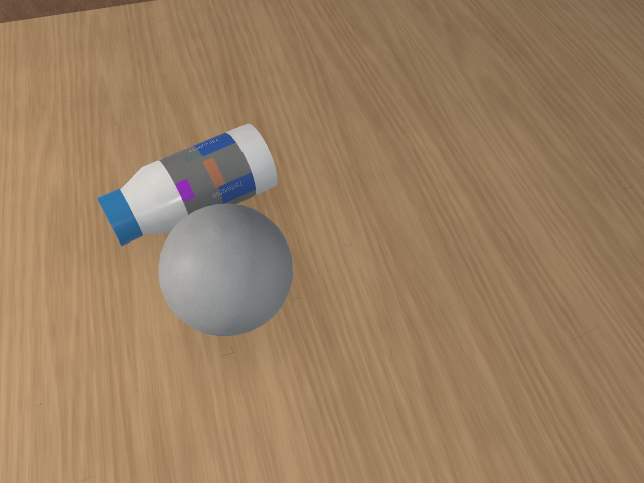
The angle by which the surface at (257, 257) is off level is 37 degrees.
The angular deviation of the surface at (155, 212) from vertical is 28 degrees.
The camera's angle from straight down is 35 degrees.
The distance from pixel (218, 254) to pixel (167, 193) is 2.9 inches.
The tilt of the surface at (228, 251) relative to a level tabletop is 22 degrees.
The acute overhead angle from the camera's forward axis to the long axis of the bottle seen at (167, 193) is 56 degrees.
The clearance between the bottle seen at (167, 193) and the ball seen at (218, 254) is 0.7 inches.
